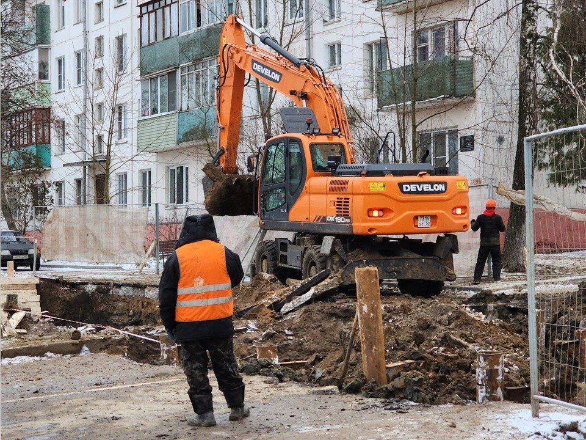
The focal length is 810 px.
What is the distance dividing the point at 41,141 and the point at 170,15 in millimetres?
10918

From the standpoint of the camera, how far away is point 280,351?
10.0 m

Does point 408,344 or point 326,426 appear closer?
point 326,426

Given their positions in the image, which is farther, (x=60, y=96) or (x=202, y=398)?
(x=60, y=96)

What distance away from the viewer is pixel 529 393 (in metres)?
7.55

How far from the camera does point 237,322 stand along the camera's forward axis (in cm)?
1209

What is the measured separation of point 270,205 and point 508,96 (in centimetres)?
1026

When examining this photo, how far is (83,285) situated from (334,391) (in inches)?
461

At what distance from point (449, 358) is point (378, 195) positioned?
4.48 meters

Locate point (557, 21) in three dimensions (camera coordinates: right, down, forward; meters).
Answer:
(5.40, -4.06, 16.66)

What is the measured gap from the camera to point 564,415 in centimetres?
636

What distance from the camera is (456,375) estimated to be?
7996 millimetres

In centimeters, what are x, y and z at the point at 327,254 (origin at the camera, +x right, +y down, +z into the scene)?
(56, 56, 1320)

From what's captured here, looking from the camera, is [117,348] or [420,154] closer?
[117,348]

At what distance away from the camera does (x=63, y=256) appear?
2039 cm

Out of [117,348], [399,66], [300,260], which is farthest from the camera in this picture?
[399,66]

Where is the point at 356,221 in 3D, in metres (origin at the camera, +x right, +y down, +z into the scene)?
(0.96, 0.02, 12.42)

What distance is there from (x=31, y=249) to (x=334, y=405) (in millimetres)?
19930

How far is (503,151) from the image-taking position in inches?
864

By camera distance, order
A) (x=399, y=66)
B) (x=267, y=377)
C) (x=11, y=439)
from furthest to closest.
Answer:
(x=399, y=66)
(x=267, y=377)
(x=11, y=439)

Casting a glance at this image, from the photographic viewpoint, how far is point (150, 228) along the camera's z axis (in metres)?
20.7

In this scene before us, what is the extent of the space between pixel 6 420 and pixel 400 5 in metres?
18.0

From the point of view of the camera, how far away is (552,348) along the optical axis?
8805 mm
